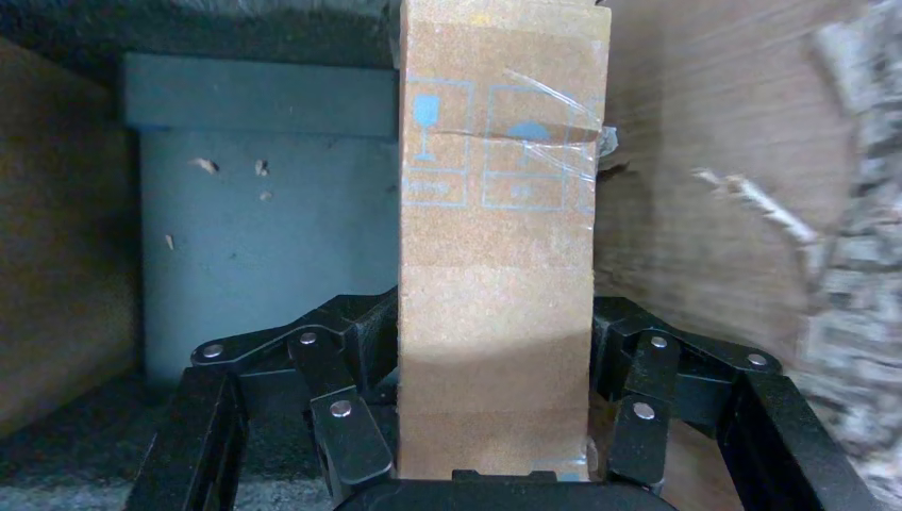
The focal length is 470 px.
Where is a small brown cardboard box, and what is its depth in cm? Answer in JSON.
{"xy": [502, 59], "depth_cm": 11.7}
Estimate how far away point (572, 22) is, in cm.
11.8
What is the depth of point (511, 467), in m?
0.12
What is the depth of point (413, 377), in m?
0.12
